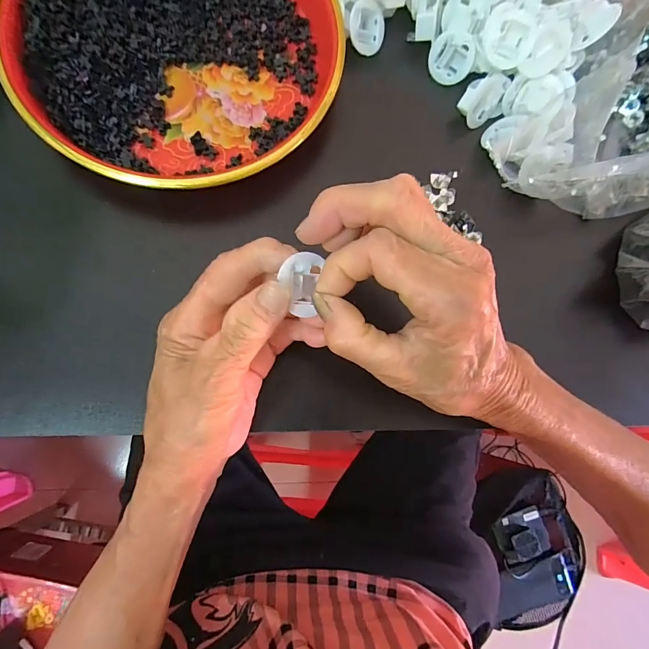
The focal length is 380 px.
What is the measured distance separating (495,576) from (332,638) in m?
0.229

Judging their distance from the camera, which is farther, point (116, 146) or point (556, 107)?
point (556, 107)

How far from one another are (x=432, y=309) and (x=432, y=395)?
0.163 ft

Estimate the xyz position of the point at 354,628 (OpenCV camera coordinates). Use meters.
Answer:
(0.024, 0.243, 0.294)

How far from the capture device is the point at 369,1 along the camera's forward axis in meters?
0.285

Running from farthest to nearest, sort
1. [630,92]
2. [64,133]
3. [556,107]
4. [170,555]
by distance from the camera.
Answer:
[630,92] > [556,107] > [64,133] > [170,555]

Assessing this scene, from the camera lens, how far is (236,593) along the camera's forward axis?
12.79 inches

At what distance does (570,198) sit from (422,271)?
0.643ft

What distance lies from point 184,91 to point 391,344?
0.239 meters

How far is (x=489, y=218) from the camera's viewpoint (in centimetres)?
32.7

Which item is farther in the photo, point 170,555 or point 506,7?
point 506,7

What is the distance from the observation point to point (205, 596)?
324 millimetres

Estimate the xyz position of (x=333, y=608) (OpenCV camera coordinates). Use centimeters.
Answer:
(0.7, 24.4, 31.6)

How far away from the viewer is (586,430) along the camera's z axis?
20.8 centimetres

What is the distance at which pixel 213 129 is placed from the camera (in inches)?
10.88

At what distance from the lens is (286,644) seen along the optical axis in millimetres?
254

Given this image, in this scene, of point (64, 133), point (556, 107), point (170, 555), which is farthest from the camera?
point (556, 107)

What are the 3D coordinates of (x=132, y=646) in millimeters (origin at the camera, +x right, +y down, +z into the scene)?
(-118, 197, 222)

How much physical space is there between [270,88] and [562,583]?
0.816 metres

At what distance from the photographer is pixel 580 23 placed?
28.9 centimetres

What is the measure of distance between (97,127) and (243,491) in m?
0.389

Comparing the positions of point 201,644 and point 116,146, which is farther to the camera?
point 201,644

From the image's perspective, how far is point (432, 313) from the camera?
0.530 feet
